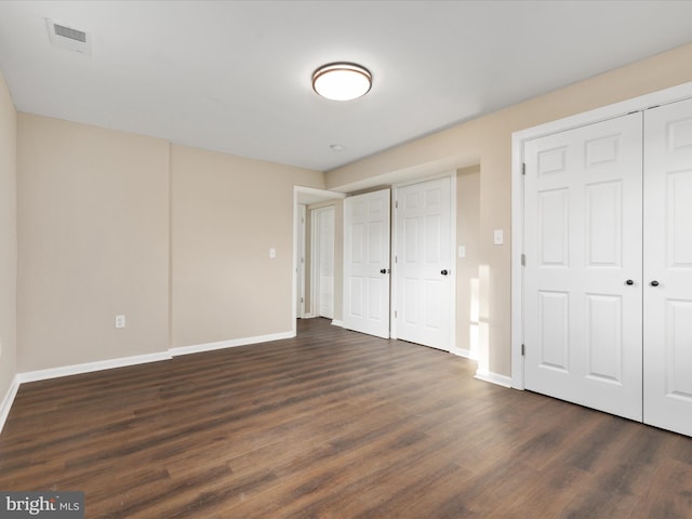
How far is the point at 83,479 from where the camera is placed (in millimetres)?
1651

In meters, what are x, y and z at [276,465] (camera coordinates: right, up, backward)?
(-0.37, -1.09, -1.78)

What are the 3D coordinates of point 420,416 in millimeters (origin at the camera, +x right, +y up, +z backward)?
(515, -1093, -2350)

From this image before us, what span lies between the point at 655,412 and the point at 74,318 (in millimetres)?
4749

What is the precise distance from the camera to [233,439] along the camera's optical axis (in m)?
2.04

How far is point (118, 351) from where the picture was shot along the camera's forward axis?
3.46 metres

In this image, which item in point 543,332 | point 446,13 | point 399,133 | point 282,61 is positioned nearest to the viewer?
point 446,13

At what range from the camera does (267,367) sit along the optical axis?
3.45 m

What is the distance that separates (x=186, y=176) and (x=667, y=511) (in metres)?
4.61

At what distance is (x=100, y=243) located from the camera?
3365 millimetres

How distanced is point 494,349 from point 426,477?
1.67 m

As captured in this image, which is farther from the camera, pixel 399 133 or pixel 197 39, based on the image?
pixel 399 133

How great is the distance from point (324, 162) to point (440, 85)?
236 cm

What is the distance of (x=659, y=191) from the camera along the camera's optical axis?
220 centimetres

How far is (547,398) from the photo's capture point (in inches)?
106

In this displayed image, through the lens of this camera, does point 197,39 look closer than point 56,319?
Yes

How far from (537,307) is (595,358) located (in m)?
0.51

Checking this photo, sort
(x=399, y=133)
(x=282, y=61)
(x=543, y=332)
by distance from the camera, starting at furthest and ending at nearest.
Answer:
1. (x=399, y=133)
2. (x=543, y=332)
3. (x=282, y=61)

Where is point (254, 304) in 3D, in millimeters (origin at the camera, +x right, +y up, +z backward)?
(-1211, -595, -4480)

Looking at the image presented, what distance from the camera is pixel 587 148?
252 cm

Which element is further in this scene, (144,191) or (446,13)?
(144,191)

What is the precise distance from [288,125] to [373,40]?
5.01ft

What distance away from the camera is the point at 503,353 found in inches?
117
